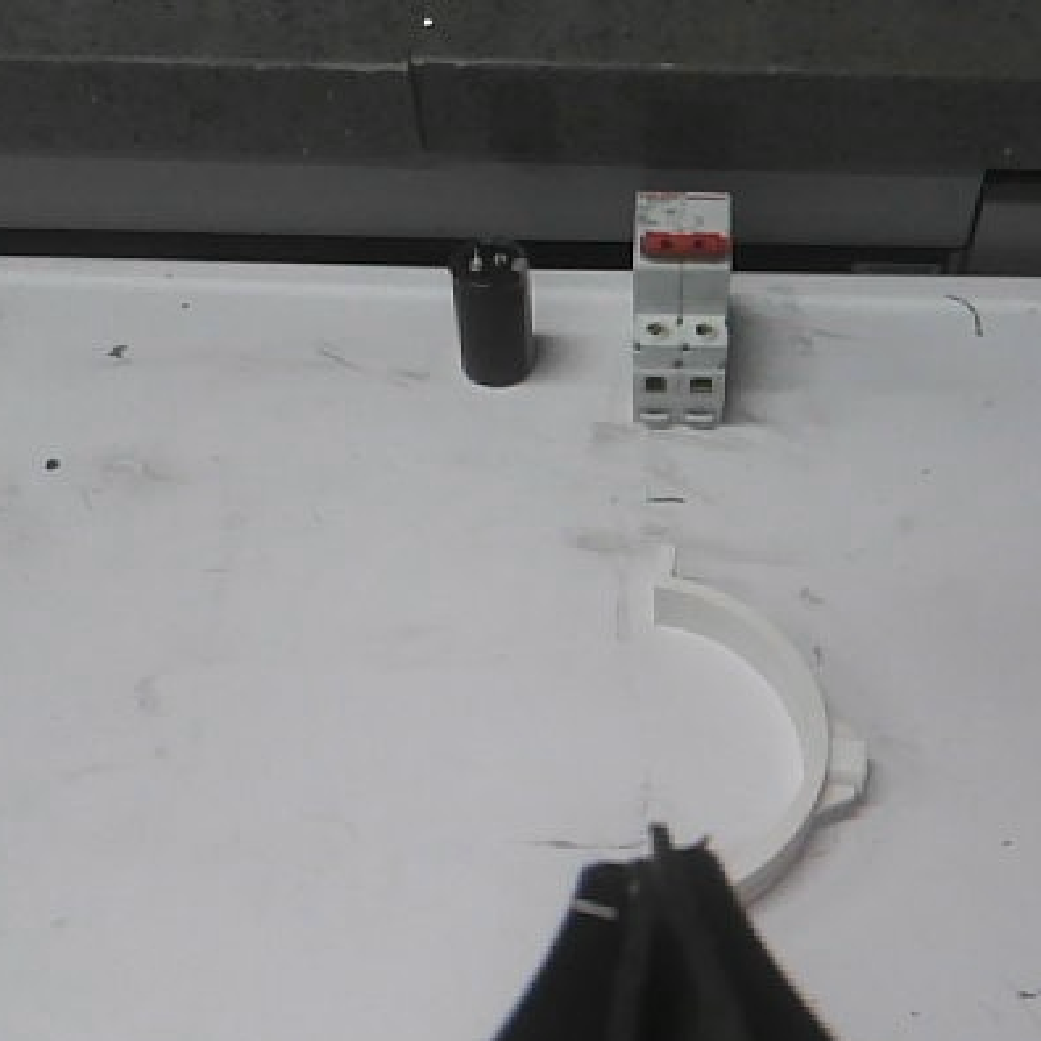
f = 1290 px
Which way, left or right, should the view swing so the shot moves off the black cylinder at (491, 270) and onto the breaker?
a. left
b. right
b.
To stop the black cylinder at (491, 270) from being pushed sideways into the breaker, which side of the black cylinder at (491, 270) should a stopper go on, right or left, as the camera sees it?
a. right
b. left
a.
